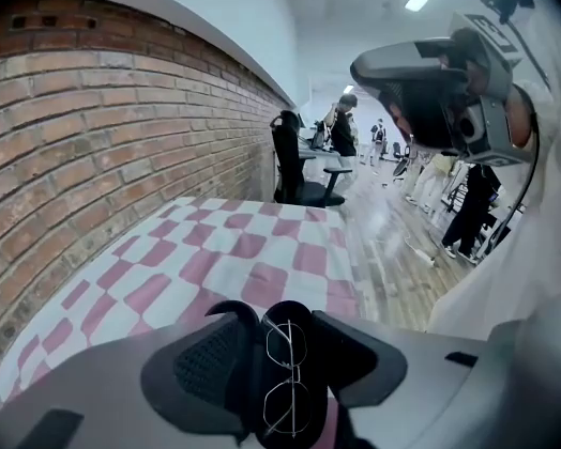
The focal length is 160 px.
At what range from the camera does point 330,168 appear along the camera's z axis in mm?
1147

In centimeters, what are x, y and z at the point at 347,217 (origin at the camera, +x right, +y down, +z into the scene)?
(84.5, -9.2, 196.9)

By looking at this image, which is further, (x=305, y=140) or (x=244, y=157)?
(x=305, y=140)

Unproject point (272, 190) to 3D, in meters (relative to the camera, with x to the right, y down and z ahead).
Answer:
(-0.101, -0.433, 2.044)

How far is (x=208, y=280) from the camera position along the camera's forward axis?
0.827ft

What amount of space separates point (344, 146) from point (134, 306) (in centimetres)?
214.4

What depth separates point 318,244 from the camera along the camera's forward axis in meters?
0.347

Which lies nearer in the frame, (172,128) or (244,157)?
(172,128)

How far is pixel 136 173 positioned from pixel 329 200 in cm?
125.8

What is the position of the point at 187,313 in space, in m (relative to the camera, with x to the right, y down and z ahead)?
(-0.136, 0.131, 0.197)

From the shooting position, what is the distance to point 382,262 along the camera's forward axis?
128.3 cm

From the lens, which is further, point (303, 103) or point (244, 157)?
point (303, 103)

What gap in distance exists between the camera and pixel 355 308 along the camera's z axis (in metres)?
0.219

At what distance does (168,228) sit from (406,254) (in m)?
1.832

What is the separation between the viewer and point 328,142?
6.178 ft

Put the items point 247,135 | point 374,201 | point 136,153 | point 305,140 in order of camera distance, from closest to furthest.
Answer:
point 136,153 < point 247,135 < point 305,140 < point 374,201

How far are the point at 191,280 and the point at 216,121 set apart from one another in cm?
82.6

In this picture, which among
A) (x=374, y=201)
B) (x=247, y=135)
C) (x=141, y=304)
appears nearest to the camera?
(x=141, y=304)

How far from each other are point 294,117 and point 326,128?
3.323 feet

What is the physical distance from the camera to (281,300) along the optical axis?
0.751ft

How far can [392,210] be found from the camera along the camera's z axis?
2180mm

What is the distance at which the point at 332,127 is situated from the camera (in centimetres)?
176.3

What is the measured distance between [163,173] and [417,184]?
141.28 inches
